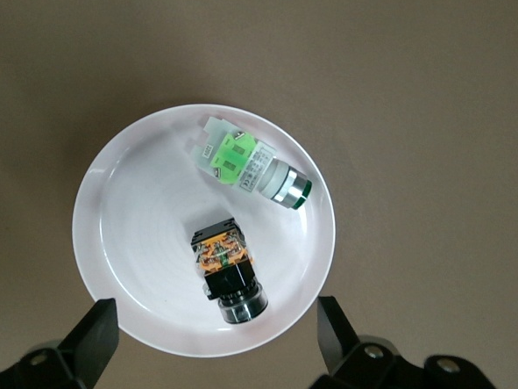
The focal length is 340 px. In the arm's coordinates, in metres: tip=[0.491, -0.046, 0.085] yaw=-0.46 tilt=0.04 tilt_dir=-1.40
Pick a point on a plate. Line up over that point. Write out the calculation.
Plate: at (115, 231)
Going straight down, the gripper lands at: (220, 253)
Gap right in the image ≈ -0.077 m
Gap up in the image ≈ 0.010 m
Image right, in the arm's axes = (cos(yaw), sin(yaw)) = (cos(-0.46), sin(-0.46)) = (0.896, -0.444)
Image up, in the arm's axes = (-sin(yaw), cos(yaw)) = (0.444, 0.896)
Move = gap right * image right + gap up * image up = -0.077 * (0.896, -0.444) + 0.010 * (0.444, 0.896) = (-0.065, 0.043) m
New position = tip + move = (0.491, -0.046) + (-0.065, 0.043) = (0.426, -0.003) m
Distance to move = sqrt((-0.065)^2 + 0.043^2) = 0.078 m
Lined up already (within 0.02 m)? 0.078 >= 0.02, so no
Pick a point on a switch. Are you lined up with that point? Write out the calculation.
Switch: at (227, 266)
Going straight down, the gripper lands at: (220, 253)
Gap right in the image ≈ 0.005 m
Gap up in the image ≈ -0.009 m
Image right, in the arm's axes = (cos(yaw), sin(yaw)) = (cos(-0.46), sin(-0.46)) = (0.896, -0.444)
Image up, in the arm's axes = (-sin(yaw), cos(yaw)) = (0.444, 0.896)
Move = gap right * image right + gap up * image up = 0.005 * (0.896, -0.444) + (-0.009) * (0.444, 0.896) = (0.000, -0.010) m
New position = tip + move = (0.491, -0.046) + (0.000, -0.010) = (0.491, -0.056) m
Distance to move = sqrt(0.000^2 + (-0.010)^2) = 0.010 m
Lined up (within 0.02 m)? 0.010 < 0.02, so yes
